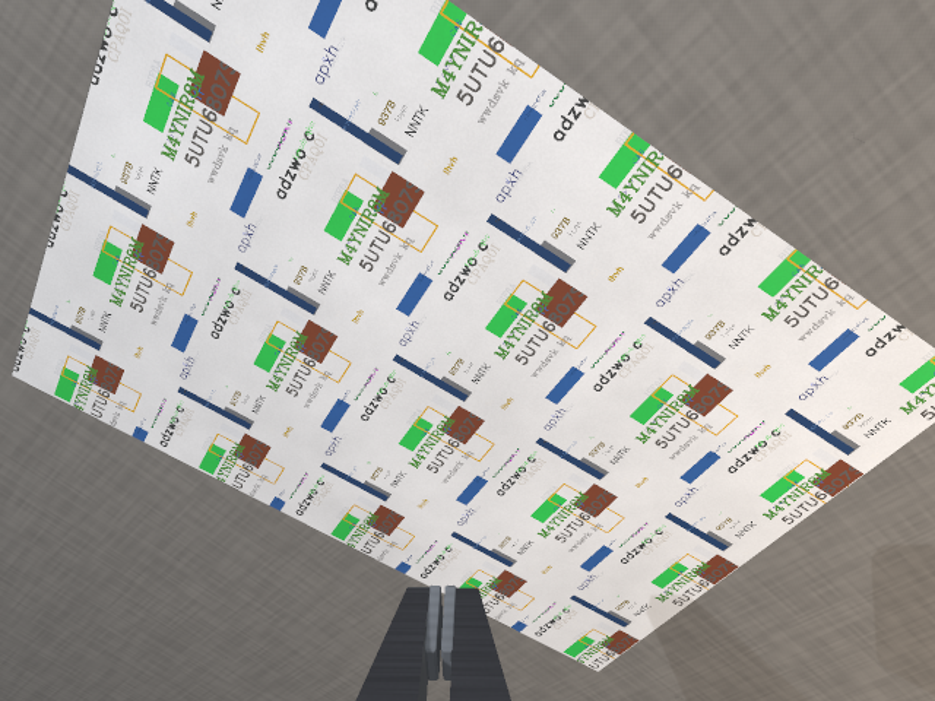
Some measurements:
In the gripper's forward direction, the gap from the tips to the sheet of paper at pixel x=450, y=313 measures 10.9 cm.
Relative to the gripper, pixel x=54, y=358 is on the left.
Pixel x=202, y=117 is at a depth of 19.8 cm.
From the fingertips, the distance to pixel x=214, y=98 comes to 16.0 cm.
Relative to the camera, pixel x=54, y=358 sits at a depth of 25.2 cm.
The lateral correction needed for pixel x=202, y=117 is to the left.
